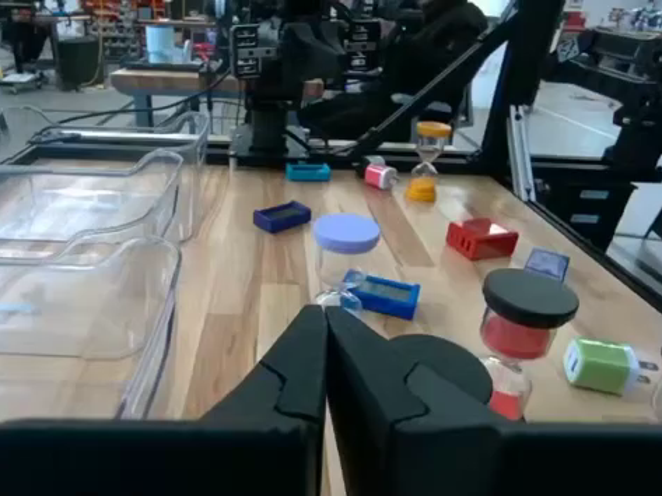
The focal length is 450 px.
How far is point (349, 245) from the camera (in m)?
0.340
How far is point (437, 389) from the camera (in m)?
0.067
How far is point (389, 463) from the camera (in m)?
0.060
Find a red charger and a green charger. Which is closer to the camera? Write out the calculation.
Red charger: at (477, 236), depth ≈ 44.3 cm
Green charger: at (602, 363), depth ≈ 28.4 cm
Compare the depths: 28.4 < 44.3
Closer: green charger
